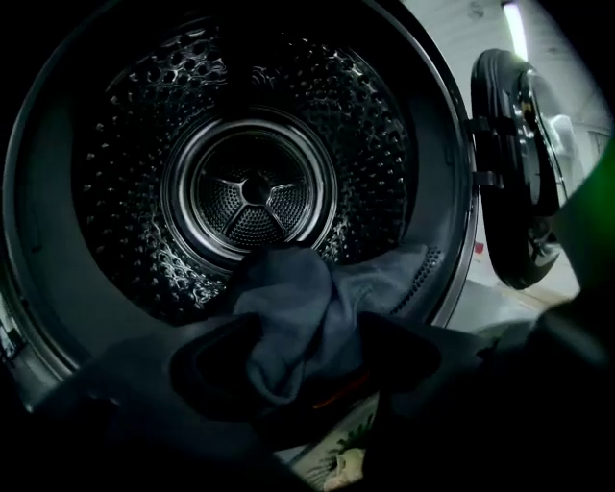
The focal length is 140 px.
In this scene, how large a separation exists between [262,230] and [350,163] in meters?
0.37

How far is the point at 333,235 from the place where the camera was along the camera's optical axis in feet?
1.76

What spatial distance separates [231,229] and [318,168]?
37.6 cm

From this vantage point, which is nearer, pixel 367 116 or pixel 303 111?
pixel 367 116

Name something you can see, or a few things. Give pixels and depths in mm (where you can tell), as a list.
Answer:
- drum (256, 187): 450 mm
- grey-blue garment (298, 303)

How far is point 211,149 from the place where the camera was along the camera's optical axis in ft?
1.20

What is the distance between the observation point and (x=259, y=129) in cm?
39.9

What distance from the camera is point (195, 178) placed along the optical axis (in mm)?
369

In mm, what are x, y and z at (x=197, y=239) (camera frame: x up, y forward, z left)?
(15, 387, 342)

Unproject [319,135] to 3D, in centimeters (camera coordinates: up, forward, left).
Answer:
(38.8, 44.6, -4.2)

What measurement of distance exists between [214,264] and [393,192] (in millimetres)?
548

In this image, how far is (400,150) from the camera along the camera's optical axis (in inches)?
10.19

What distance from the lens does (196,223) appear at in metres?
0.39

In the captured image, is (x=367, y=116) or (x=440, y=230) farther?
(x=367, y=116)

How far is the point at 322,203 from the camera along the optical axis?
21.05 inches

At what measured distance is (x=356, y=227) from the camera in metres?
0.44

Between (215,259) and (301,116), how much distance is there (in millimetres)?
565

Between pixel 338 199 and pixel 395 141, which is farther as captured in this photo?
pixel 338 199
